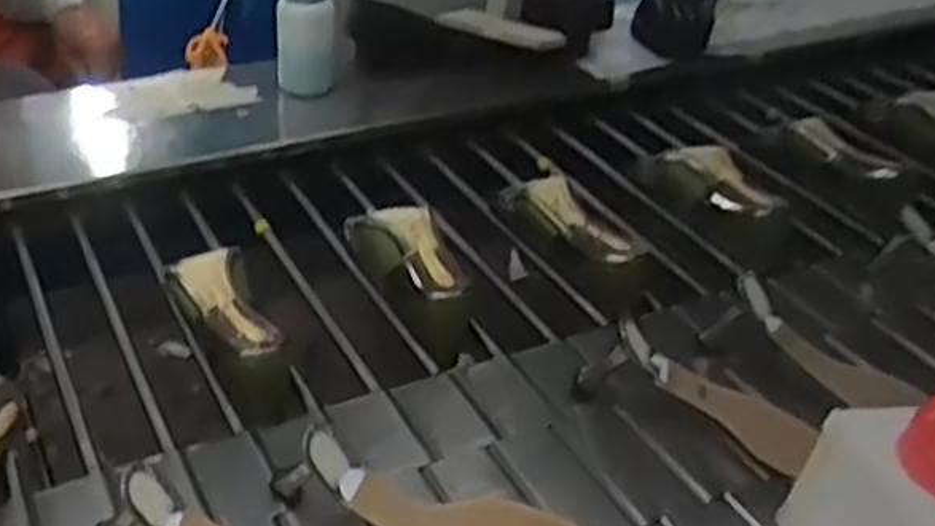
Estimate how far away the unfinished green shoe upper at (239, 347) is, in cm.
86.1
